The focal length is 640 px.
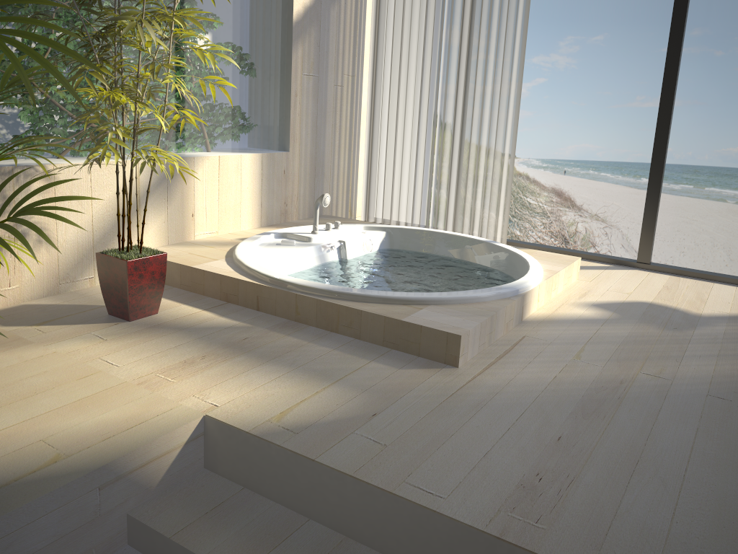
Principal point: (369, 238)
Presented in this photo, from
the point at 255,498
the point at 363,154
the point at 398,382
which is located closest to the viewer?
the point at 255,498

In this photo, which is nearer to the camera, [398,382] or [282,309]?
[398,382]

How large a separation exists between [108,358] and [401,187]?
2.82 m

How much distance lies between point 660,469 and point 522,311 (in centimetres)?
119

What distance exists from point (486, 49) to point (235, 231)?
6.69ft

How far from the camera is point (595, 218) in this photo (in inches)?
541

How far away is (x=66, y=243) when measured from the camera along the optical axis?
115 inches

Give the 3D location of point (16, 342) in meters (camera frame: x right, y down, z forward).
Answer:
(-1.29, 0.38, 2.33)

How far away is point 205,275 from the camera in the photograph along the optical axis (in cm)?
297

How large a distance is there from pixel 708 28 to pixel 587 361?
40.6ft

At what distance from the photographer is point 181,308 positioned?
280 centimetres

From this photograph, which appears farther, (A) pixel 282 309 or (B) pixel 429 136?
(B) pixel 429 136

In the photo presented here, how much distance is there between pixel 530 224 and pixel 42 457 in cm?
1319

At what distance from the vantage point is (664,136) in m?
3.83

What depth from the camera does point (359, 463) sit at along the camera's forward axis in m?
1.67

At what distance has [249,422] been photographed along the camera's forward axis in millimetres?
1849

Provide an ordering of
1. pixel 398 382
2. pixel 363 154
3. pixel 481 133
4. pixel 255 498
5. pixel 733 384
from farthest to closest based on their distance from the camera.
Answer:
pixel 363 154, pixel 481 133, pixel 733 384, pixel 398 382, pixel 255 498

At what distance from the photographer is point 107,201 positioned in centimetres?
307

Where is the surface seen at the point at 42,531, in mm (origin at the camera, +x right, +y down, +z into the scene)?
(-757, 679, 1482)

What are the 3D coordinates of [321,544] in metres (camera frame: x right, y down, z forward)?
(-0.12, 0.77, 1.61)

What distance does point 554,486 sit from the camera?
1.61 m

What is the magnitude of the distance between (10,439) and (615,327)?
2363 mm
